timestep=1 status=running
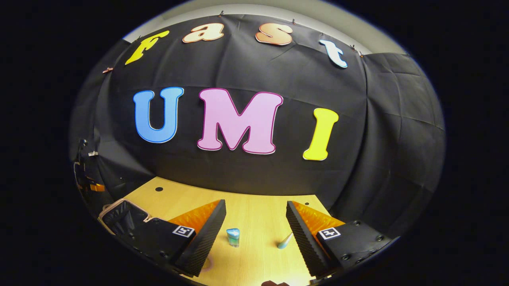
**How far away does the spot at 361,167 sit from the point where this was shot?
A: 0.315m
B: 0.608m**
B: 0.608m

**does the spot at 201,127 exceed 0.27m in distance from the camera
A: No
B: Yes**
B: Yes

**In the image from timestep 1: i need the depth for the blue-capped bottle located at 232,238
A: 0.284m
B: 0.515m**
A: 0.284m

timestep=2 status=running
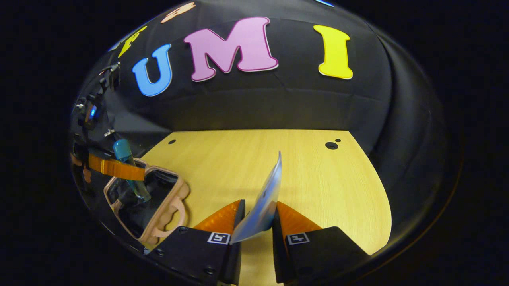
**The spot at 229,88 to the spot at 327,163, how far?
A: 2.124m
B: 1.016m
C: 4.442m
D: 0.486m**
D: 0.486m

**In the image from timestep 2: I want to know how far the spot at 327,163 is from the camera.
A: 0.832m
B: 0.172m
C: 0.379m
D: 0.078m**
C: 0.379m

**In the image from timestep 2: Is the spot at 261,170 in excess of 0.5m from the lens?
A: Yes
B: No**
B: No

